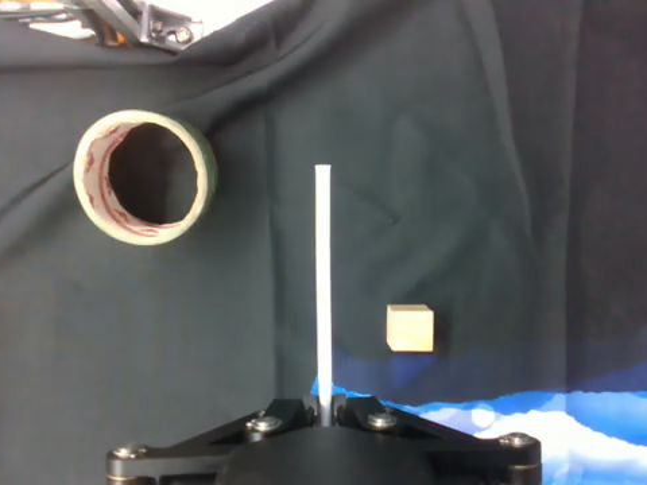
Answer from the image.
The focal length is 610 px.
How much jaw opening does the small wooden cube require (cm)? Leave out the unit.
3.3
